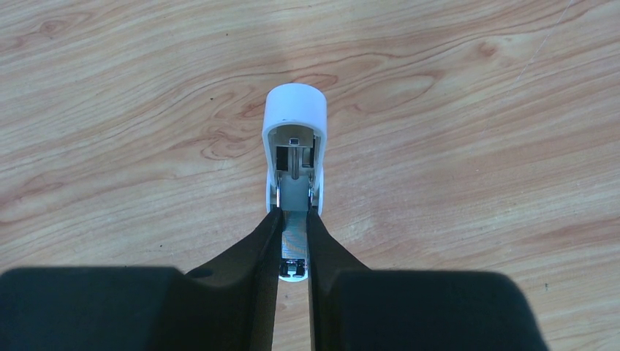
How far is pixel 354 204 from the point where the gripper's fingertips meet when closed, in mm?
42

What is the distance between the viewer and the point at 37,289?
0.032 meters

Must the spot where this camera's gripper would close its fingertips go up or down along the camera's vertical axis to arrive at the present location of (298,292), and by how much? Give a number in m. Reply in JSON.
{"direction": "down", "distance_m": 0.050}

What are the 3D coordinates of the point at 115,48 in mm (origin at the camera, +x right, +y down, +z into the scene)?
(-100, -65, 162)

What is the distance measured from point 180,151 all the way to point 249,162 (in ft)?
0.125

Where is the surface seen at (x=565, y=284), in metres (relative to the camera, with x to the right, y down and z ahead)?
(0.153, 0.066, 0.185)

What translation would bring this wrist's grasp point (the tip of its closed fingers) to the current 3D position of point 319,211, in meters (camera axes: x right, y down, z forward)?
(0.012, -0.002, -0.002)

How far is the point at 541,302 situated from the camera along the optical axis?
0.186m

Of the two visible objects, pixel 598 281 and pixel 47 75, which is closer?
pixel 47 75

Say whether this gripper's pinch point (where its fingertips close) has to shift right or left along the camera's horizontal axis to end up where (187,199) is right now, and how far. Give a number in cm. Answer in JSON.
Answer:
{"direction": "left", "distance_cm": 6.0}

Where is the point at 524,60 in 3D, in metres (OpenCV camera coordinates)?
(0.116, -0.060, 0.166)

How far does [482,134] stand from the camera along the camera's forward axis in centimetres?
17.1

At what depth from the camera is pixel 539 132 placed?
0.172 m

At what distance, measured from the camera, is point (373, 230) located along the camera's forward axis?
7.01 inches

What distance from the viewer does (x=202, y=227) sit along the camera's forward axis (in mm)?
176

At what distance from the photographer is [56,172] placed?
0.171 metres

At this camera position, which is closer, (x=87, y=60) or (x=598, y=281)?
(x=87, y=60)

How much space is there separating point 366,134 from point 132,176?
0.130 m

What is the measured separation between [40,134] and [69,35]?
55 mm

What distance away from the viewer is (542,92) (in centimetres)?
16.9

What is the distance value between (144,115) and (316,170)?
0.099 m

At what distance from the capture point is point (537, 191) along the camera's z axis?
0.176 metres

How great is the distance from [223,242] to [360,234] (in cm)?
7.8

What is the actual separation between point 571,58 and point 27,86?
28.9 cm
